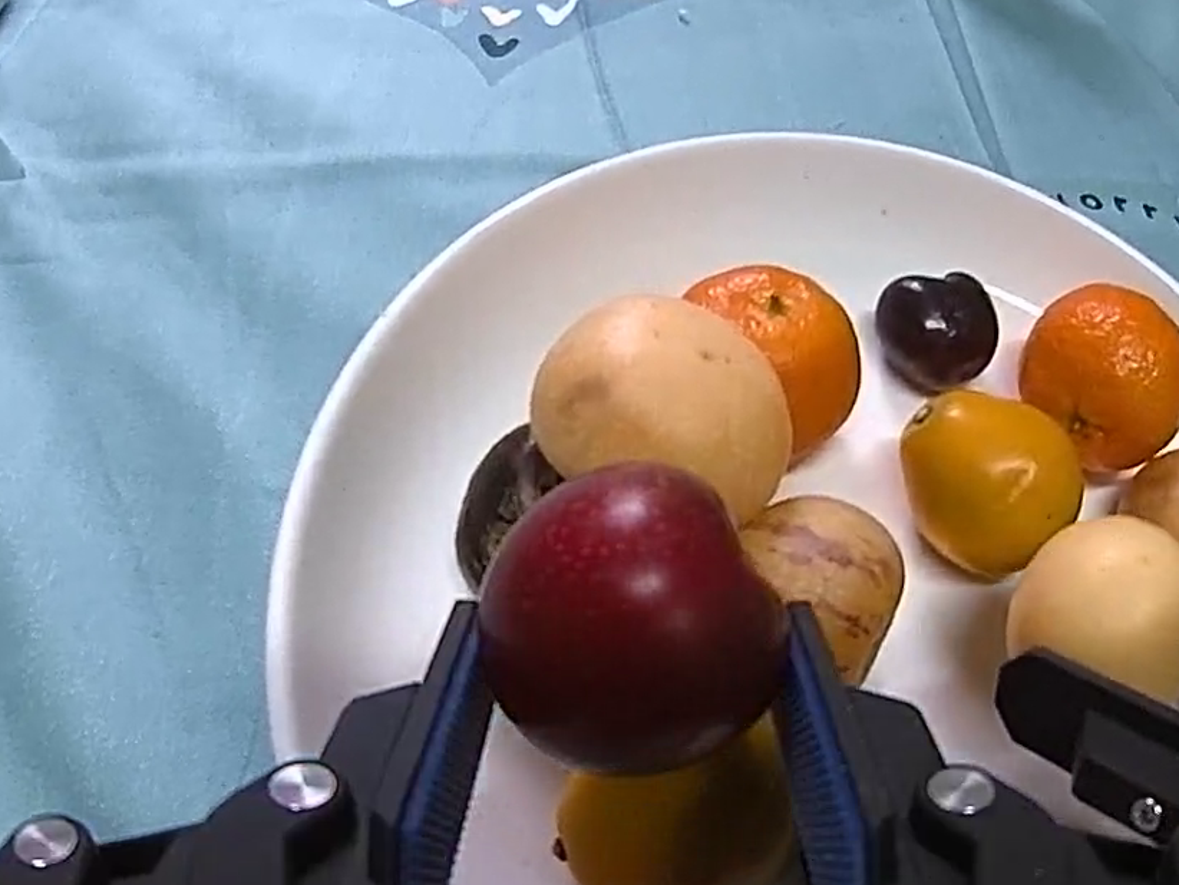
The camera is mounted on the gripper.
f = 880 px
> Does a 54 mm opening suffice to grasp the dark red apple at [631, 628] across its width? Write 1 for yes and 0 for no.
1
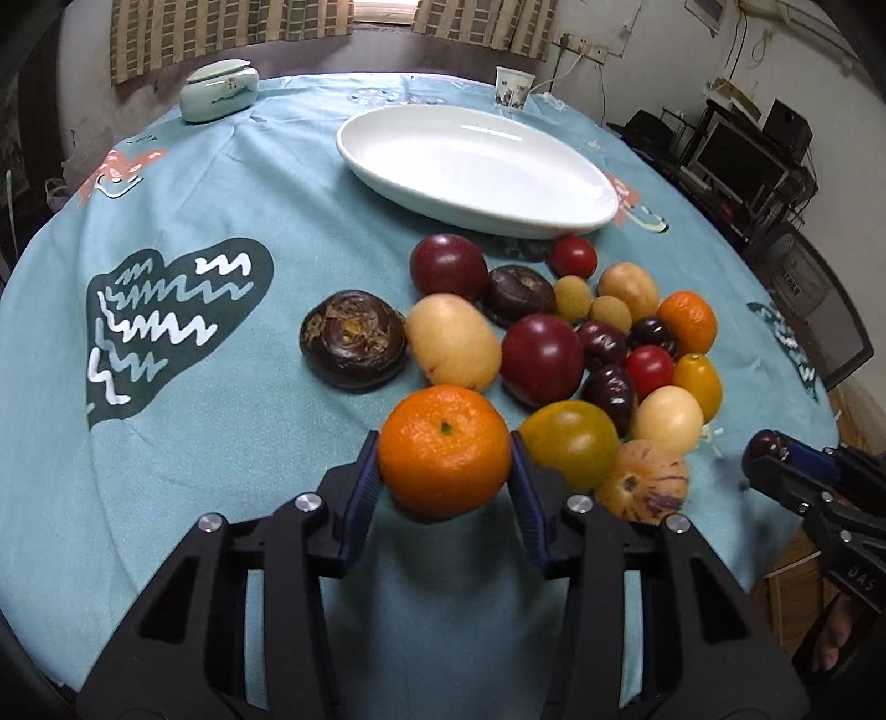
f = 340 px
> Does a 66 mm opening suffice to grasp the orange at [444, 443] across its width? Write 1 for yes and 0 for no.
1
